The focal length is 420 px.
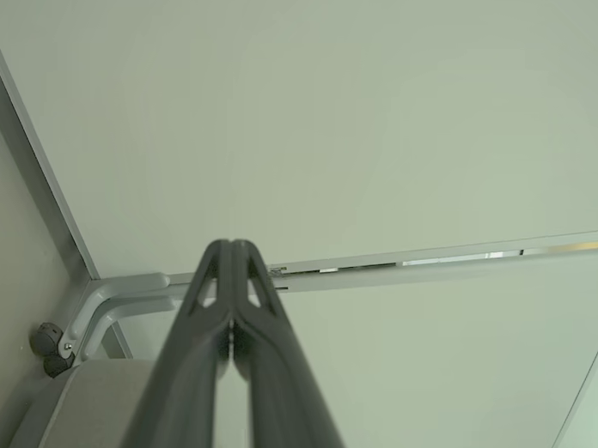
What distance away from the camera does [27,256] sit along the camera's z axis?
29.70 inches

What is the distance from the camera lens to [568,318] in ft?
3.467

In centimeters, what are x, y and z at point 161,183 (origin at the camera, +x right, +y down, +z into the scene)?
(-26.2, -8.0, 78.6)

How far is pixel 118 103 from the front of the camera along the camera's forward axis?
695 mm

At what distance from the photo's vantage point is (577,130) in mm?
796

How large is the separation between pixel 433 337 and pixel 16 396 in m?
0.907

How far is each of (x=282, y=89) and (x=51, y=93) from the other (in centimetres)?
40.0

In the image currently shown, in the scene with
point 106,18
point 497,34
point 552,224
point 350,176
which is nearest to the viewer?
point 106,18

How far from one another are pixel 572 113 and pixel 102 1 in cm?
78.1

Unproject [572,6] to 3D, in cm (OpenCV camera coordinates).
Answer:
(39.4, -31.7, 68.1)

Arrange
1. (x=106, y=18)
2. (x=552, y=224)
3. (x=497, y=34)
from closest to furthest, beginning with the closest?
(x=106, y=18)
(x=497, y=34)
(x=552, y=224)

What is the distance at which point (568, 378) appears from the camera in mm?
1179

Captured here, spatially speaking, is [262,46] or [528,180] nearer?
[262,46]

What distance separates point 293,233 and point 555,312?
629mm

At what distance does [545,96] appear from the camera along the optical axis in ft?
2.483

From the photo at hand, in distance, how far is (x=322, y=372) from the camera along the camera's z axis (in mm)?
1109

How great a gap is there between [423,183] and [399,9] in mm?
309

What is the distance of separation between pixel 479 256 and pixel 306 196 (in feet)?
1.288

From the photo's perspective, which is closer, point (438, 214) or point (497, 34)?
point (497, 34)

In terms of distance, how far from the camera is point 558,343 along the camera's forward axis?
3.611 feet

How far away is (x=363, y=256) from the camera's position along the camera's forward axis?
923 mm

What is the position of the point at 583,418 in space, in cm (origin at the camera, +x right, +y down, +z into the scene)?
(77.9, 53.8, 128.2)
